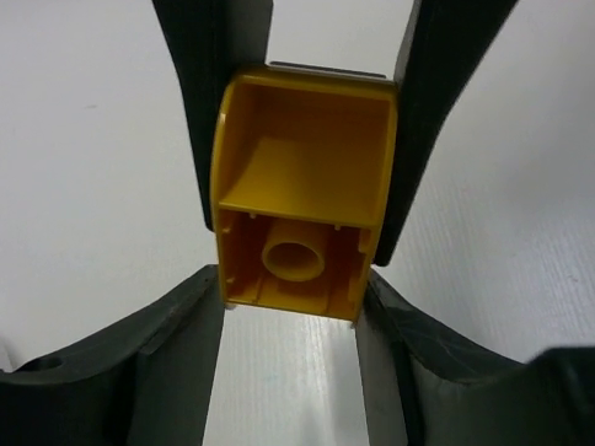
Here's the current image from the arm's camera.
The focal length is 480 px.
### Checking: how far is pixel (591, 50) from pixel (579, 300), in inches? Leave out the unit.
8.6

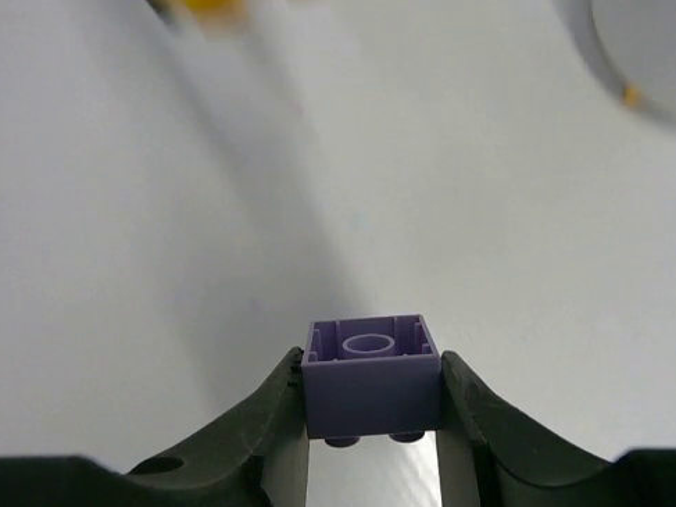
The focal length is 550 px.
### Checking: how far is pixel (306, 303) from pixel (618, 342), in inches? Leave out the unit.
6.5

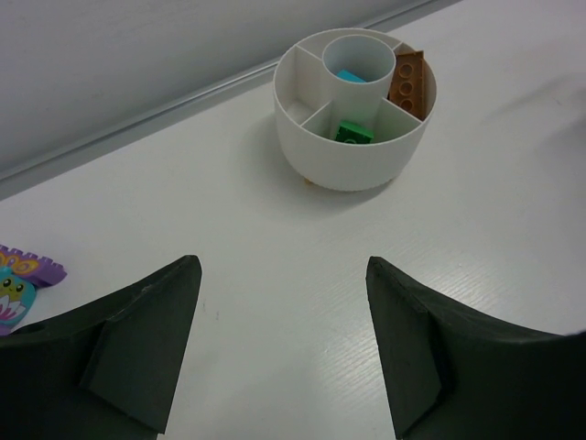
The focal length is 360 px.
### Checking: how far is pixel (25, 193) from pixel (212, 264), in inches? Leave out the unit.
9.1

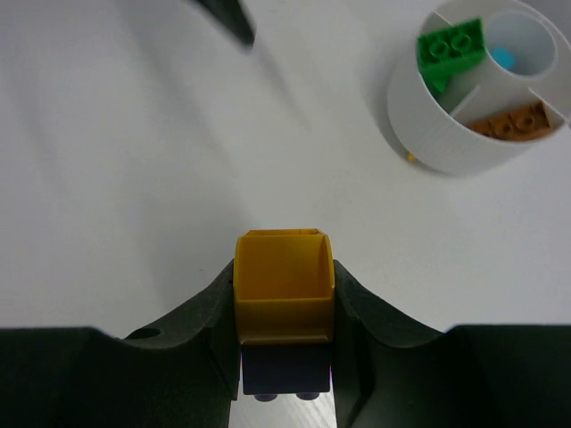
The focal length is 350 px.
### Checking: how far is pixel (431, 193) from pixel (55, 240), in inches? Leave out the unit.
14.2

